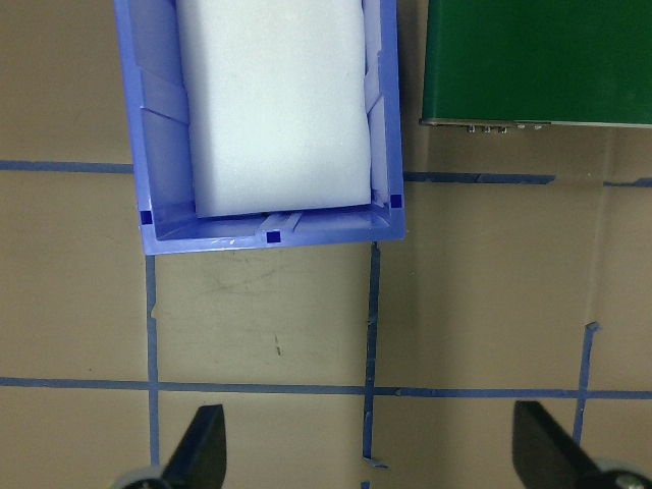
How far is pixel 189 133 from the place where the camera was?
0.443 meters

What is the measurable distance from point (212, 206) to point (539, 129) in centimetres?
33.8

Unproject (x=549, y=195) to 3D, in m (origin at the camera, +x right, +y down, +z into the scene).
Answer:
(0.229, -0.052, 0.492)

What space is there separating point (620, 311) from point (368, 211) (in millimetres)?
307

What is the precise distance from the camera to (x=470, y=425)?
0.537m

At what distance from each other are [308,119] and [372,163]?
0.073m

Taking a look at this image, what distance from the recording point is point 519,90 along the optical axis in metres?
0.407

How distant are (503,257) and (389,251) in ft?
0.401

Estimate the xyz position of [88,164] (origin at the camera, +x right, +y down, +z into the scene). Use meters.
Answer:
(-0.250, -0.083, 0.487)

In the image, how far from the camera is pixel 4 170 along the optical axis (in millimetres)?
489

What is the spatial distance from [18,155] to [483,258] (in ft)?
1.633

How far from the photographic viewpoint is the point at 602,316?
514mm

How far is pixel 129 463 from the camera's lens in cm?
54.7

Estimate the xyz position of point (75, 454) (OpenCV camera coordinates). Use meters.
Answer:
(-0.295, 0.244, 0.545)

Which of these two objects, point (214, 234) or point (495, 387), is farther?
point (495, 387)

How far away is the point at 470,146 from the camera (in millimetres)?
483

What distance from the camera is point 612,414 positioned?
1.752 ft

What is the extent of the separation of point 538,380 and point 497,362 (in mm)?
52

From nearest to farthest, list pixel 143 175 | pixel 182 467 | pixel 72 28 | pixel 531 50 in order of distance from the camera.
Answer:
pixel 182 467
pixel 143 175
pixel 531 50
pixel 72 28

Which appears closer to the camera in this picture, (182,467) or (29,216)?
(182,467)

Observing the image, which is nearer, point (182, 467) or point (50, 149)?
point (182, 467)

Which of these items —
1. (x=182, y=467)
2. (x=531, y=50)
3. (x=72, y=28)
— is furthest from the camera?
(x=72, y=28)

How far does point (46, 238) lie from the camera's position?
50.2cm
